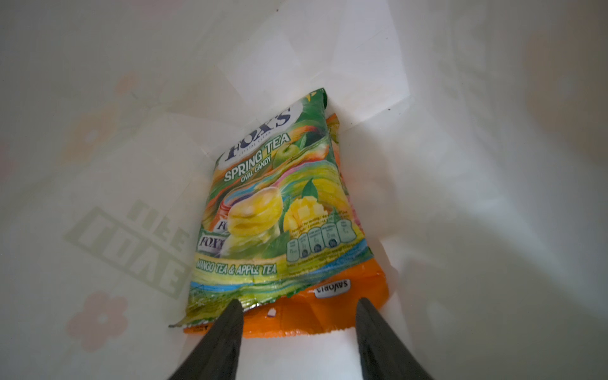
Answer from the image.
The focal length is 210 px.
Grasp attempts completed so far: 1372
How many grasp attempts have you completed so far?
I have completed 1372 grasp attempts so far.

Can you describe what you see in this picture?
A green and yellow candy packet lies on top of an orange packet on a pale surface with faint flower prints, with two dark gripper fingers at the bottom edge.

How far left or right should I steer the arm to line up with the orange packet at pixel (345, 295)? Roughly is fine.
Right by 0.03 metres

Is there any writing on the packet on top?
Yes, there is.

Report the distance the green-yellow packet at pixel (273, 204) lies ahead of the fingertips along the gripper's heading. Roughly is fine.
0.07 metres

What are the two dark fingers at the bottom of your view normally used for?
Gripping and picking up objects.

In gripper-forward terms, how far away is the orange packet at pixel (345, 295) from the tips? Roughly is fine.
0.02 metres

